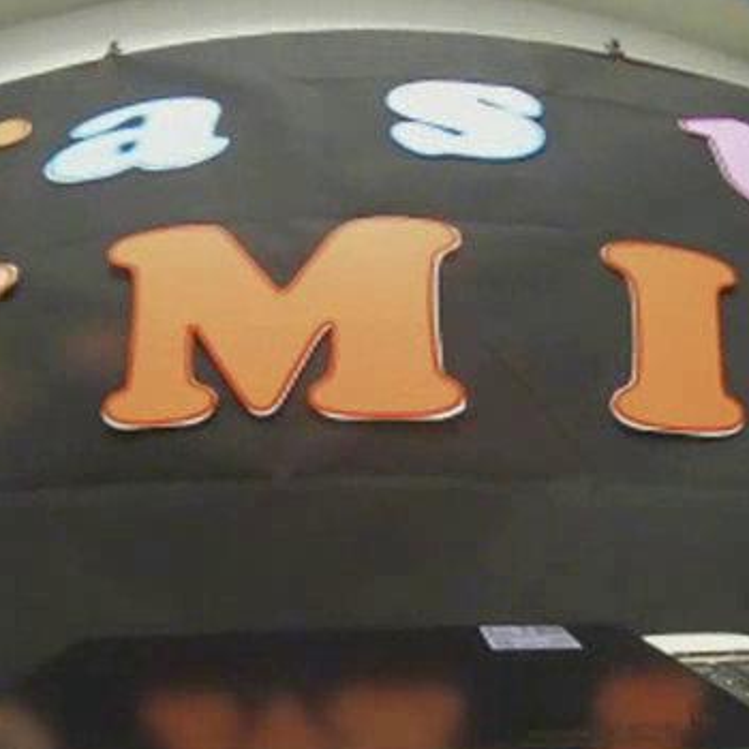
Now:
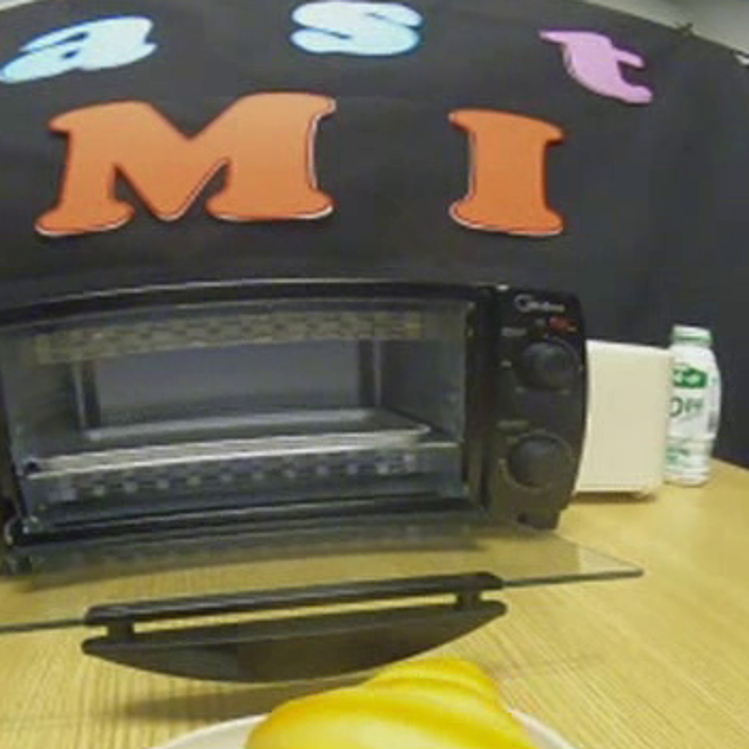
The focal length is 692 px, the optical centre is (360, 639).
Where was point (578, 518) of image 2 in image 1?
out of view
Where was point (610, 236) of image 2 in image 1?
out of view
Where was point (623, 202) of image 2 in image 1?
out of view
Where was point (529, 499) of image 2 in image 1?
out of view
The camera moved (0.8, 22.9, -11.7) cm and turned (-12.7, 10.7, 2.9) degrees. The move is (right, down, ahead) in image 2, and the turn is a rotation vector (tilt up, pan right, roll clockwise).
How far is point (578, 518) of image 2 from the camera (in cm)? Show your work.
Same point in image 1: out of view, so can't triangulate
Depth ≈ 49.9 cm
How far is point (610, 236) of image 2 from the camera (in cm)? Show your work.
Same point in image 1: out of view, so can't triangulate
Depth ≈ 83.0 cm
